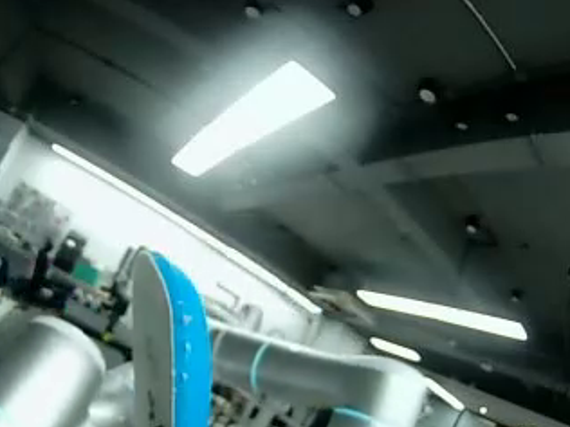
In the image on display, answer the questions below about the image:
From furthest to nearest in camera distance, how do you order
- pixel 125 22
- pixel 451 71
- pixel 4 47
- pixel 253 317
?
1. pixel 4 47
2. pixel 125 22
3. pixel 451 71
4. pixel 253 317

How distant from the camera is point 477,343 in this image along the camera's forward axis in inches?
183.13

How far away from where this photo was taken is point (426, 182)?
3.222 m

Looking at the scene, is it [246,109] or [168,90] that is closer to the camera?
[246,109]

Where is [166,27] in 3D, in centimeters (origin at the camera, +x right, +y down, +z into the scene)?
(-82.4, -154.6, 273.8)

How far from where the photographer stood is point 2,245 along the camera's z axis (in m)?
3.501

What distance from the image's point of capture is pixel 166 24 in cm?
270.0

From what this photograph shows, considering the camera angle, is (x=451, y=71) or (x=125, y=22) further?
(x=125, y=22)

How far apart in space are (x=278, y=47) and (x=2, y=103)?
4.149m

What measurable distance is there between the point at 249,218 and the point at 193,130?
165.0 centimetres

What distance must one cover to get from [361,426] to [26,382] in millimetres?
400

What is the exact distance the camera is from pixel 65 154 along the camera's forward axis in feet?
15.083

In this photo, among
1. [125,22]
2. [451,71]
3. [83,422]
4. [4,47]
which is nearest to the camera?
[83,422]

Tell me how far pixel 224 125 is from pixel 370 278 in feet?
11.446

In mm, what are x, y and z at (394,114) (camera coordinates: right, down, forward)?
(837, -754, 2720)

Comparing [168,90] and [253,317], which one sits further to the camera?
[168,90]

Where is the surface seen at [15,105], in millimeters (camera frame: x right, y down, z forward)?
(-3535, -1740, 4216)

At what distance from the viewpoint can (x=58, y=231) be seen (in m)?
4.307

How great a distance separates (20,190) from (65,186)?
634mm

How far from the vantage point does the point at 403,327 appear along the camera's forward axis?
17.573ft

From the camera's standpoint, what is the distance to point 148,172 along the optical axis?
4.809m

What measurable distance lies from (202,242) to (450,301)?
335.5 cm

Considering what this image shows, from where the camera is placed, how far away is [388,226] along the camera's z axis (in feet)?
13.017
